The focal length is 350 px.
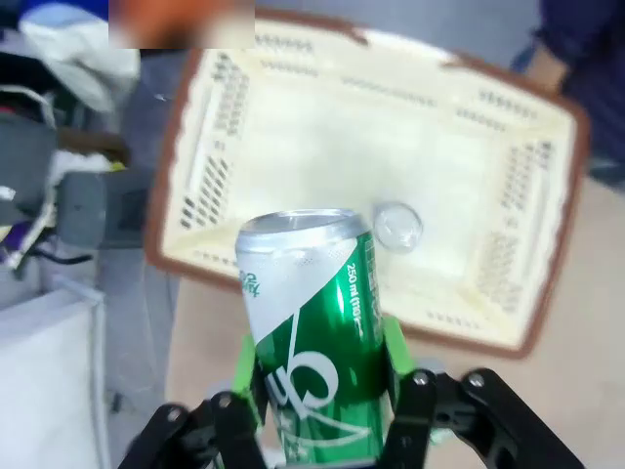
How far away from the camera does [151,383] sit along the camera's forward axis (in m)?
1.435

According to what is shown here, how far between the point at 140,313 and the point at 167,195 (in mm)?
1310

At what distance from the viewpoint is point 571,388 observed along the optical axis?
0.525m

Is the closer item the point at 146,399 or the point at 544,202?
the point at 544,202

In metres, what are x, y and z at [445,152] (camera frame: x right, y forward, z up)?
(0.195, 0.465, 0.126)

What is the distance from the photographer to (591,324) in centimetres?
51.8

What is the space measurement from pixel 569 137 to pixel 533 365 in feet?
1.411

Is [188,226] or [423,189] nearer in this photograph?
[188,226]

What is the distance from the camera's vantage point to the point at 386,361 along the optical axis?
124mm

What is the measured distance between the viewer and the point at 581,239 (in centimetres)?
50.8

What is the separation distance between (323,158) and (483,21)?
1218 millimetres

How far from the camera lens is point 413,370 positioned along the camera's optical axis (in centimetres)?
11.0

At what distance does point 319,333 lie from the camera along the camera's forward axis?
0.115 meters

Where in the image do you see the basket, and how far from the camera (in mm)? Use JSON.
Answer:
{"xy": [460, 166], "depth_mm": 464}

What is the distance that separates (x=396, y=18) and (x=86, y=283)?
5.562ft

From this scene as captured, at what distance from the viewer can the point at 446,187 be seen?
0.474 meters

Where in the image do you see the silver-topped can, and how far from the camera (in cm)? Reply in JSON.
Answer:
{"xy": [320, 337], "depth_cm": 11.5}

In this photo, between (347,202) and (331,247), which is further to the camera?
(347,202)

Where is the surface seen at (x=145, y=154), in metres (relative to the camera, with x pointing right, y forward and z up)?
(-0.643, 1.282, 0.348)
